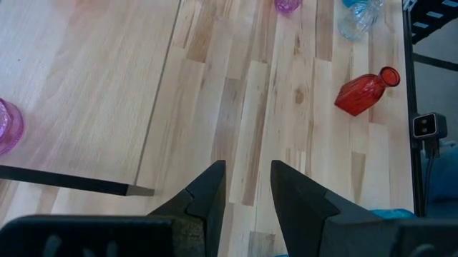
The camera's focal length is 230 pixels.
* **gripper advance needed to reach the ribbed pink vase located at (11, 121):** 116 mm
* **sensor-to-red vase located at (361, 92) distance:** 425 mm
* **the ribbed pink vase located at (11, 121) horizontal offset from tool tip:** 224 mm to the left
